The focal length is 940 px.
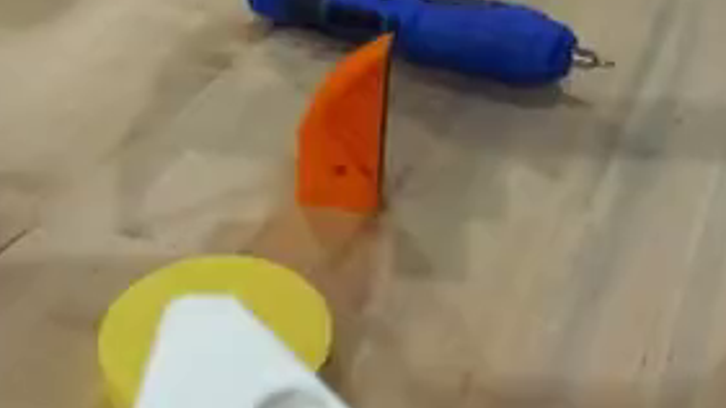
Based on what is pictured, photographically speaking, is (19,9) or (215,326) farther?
(19,9)

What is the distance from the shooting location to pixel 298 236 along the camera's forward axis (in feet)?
1.447

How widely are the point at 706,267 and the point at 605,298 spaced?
5.8 centimetres

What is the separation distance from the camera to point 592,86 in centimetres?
57.1

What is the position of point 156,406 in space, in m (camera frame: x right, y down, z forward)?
(-0.028, 0.028, 0.130)

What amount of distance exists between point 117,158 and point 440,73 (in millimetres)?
201

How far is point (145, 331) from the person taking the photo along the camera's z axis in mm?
366

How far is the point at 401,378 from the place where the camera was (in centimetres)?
37.5

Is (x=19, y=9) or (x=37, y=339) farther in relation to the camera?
(x=19, y=9)

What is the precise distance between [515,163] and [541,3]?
0.203m

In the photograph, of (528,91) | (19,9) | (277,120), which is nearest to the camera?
(277,120)

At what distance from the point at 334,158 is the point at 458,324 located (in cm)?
10.0

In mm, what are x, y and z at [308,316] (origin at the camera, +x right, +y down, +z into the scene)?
(-21, 45, 377)

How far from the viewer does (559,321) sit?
0.405 m

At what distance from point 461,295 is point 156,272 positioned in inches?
5.14

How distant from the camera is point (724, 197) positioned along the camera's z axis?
0.483 m

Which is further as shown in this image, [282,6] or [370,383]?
[282,6]

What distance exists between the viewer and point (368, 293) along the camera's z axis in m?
0.413

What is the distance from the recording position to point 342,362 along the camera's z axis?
380 millimetres

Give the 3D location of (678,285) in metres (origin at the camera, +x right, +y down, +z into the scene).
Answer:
(0.146, 0.037, 0.427)

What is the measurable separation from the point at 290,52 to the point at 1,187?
196mm

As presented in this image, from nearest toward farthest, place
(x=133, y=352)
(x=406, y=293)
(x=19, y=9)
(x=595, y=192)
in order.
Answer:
(x=133, y=352) → (x=406, y=293) → (x=595, y=192) → (x=19, y=9)

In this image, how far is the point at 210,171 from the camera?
47.8cm
